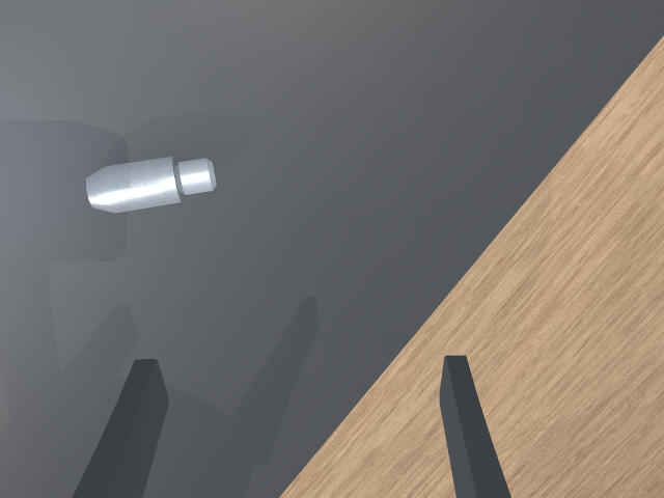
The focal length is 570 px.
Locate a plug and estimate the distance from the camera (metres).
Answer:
(148, 184), 0.202 metres

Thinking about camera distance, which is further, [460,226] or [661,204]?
[661,204]

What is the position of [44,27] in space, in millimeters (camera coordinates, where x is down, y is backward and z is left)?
(-73, -188, 95)

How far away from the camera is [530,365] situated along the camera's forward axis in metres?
1.389

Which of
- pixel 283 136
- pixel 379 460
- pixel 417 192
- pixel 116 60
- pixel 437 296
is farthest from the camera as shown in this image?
pixel 379 460

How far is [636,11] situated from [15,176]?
0.827 ft

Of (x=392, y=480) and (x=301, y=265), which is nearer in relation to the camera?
(x=301, y=265)

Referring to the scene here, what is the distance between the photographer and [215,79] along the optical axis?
0.680 feet

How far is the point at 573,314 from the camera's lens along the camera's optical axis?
4.417 ft

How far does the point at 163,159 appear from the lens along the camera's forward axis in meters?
0.207

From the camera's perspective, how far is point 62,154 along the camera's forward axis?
207mm

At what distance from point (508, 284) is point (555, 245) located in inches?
5.17

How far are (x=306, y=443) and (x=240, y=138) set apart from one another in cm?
16.6

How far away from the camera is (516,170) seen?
254mm

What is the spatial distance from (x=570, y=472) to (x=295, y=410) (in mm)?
1601

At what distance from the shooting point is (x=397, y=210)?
0.249 meters

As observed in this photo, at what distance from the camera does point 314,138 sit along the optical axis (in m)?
0.226

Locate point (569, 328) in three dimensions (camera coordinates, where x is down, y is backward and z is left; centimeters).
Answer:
(19.0, -136.3, -56.9)
